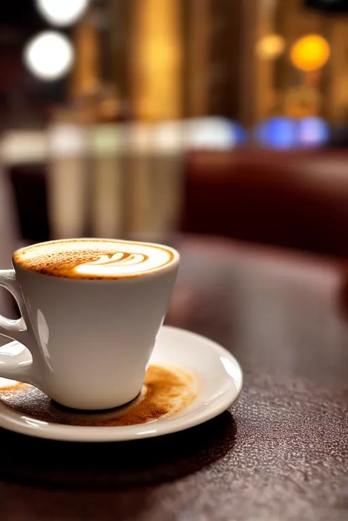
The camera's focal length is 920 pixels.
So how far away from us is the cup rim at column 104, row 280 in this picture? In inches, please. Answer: The cup rim at column 104, row 280 sits about 18.0 in away.
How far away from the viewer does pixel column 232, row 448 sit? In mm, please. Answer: I'd estimate 459 mm.
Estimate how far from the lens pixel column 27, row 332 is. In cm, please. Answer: Estimated at 46.5 cm.
